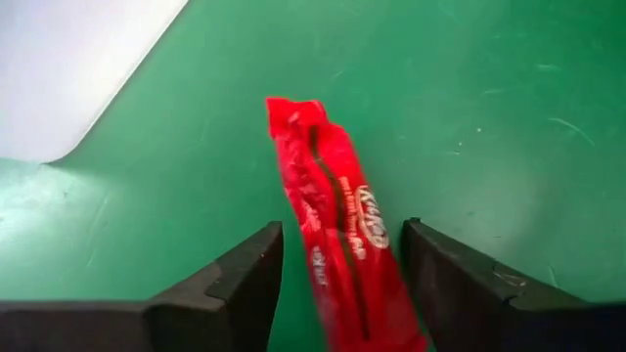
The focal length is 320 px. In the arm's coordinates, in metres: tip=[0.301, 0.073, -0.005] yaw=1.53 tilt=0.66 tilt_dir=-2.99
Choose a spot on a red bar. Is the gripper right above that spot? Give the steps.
Red bar: at (336, 243)
Where the gripper would land: (345, 234)
Gap right in the image ≈ -0.001 m
Gap up in the image ≈ -0.005 m
Image right, in the arm's axes = (cos(yaw), sin(yaw)) = (cos(1.53), sin(1.53)) = (0.041, 0.999)
Image up, in the arm's axes = (-sin(yaw), cos(yaw)) = (-0.999, 0.041)
Move = gap right * image right + gap up * image up = -0.001 * (0.041, 0.999) + (-0.005) * (-0.999, 0.041) = (0.005, -0.001) m
Goal = tip + move = (0.301, 0.073) + (0.005, -0.001) = (0.306, 0.072) m
Length of the move = sqrt(0.005^2 + (-0.001)^2) = 0.005 m
Lined up (within 0.02 m)? 0.005 < 0.02, so yes
